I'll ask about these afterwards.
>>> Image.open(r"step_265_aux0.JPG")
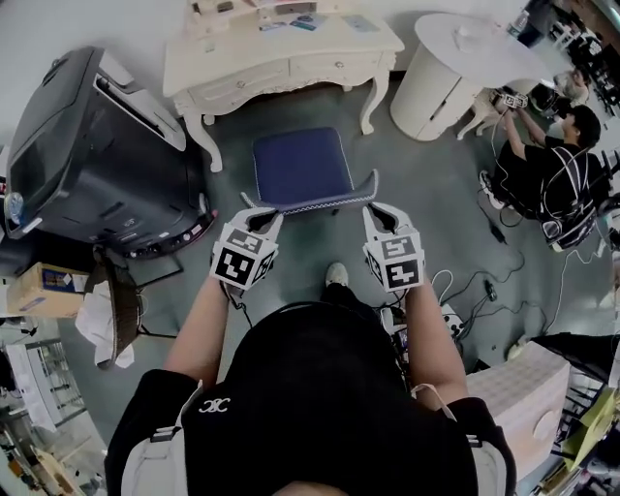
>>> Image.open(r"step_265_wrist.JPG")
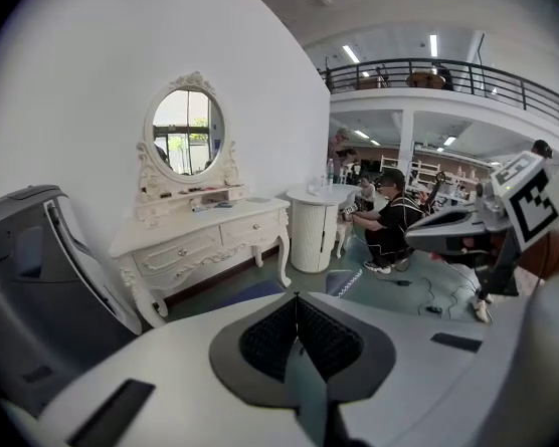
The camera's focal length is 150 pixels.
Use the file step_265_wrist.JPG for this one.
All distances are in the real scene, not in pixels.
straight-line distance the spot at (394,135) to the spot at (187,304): 7074 millimeters.
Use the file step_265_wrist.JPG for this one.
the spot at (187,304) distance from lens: 1055 millimeters.
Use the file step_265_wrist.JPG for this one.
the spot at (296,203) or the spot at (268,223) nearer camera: The spot at (268,223).
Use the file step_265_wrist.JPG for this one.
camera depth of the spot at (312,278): 1355 millimeters.
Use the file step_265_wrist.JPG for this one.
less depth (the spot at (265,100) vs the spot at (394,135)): The spot at (265,100).
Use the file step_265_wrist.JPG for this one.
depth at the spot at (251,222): 846 millimeters.
